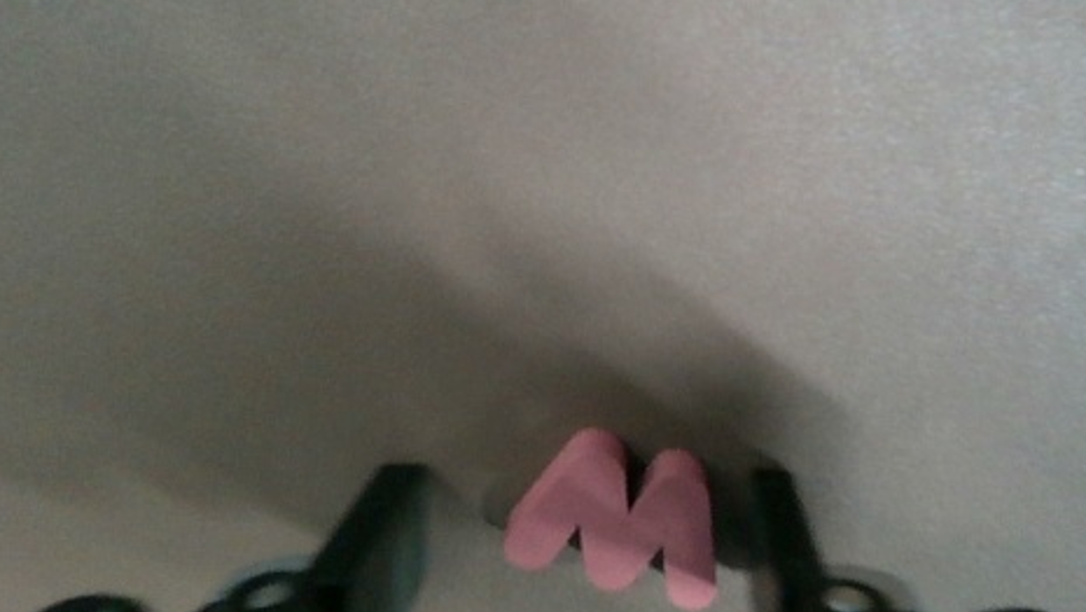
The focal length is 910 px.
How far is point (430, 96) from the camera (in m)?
0.13
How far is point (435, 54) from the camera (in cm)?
13.2
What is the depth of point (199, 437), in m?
0.15
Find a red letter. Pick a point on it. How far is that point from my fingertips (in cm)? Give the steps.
Where the fingertips would meet: at (585, 539), depth ~ 16.4 cm
Red letter: at (613, 515), depth ~ 13.4 cm
Ahead = object depth - fingertip depth = 13.4 - 16.4 = -3.0 cm
Right of the fingertips ~ 0.6 cm
Down from the fingertips ~ -1.5 cm
Distance = sqrt(ahead**2 + right**2 + down**2) = sqrt((-3.0)**2 + 0.6**2 + (-1.5)**2) = 3.4 cm
